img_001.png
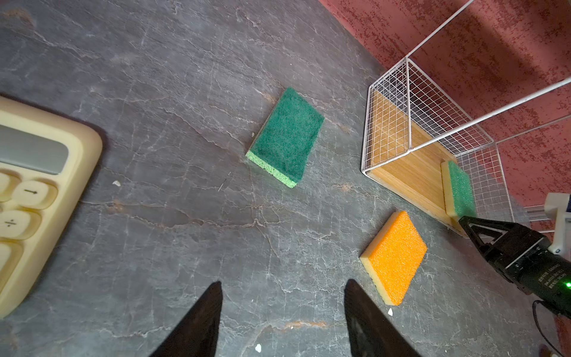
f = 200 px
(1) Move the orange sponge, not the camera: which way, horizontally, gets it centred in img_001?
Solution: Left
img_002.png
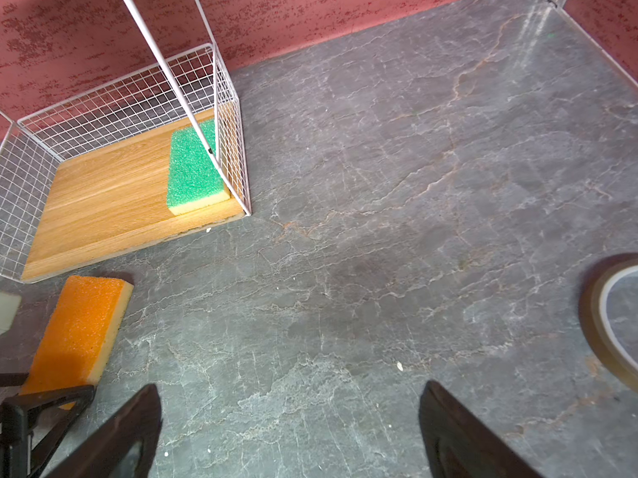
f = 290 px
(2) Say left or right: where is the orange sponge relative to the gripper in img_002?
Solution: Left
